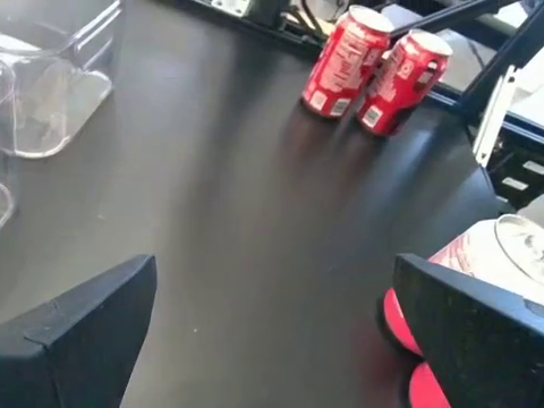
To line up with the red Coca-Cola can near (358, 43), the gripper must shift right.
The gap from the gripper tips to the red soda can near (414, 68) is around 39.2cm.
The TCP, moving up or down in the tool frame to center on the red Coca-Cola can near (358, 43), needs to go 8.9cm up.
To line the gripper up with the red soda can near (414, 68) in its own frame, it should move 17.9cm right and 6.4cm up.
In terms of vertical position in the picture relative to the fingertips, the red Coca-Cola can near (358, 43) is further up.
